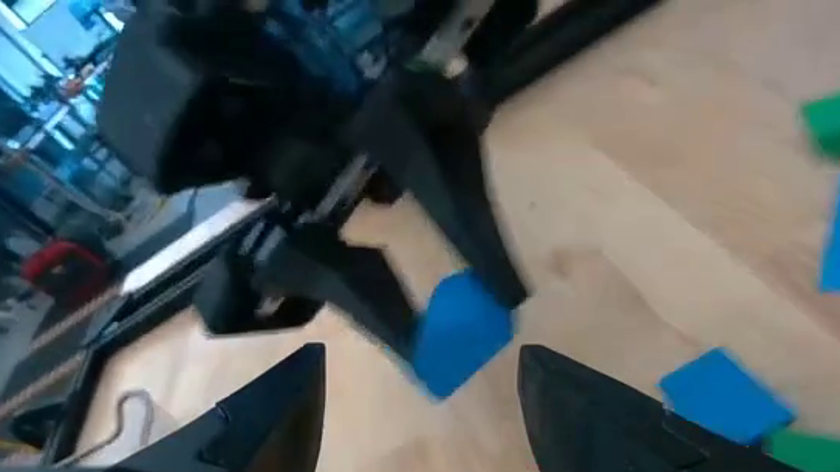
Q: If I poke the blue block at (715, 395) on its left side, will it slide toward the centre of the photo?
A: No.
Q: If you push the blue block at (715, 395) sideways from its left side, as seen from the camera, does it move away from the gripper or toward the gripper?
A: Away from the gripper.
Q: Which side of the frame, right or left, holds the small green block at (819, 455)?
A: Right.
